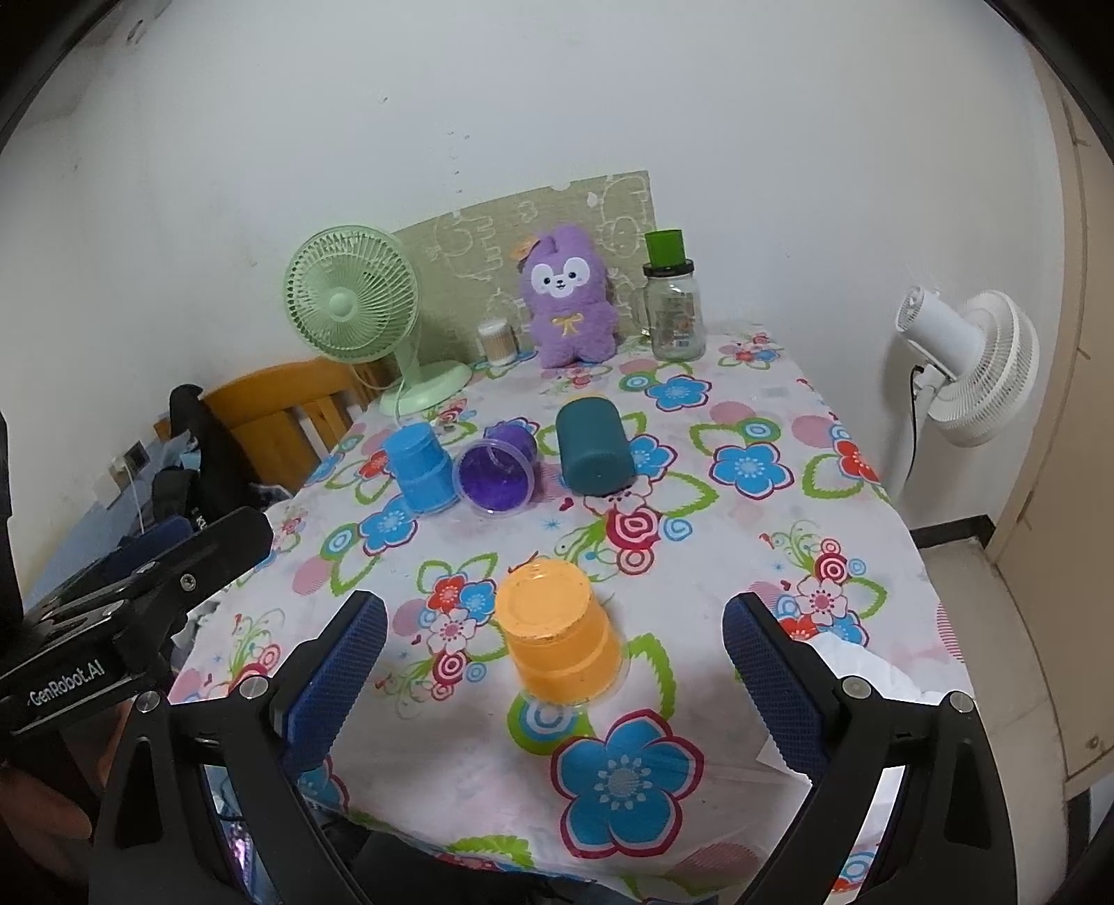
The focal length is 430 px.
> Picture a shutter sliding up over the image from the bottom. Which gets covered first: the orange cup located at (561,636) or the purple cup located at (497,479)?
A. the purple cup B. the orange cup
B. the orange cup
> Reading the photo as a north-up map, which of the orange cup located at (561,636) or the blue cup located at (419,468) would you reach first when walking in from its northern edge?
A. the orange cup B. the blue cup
B. the blue cup
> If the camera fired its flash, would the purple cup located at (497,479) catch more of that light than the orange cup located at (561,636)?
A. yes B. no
B. no
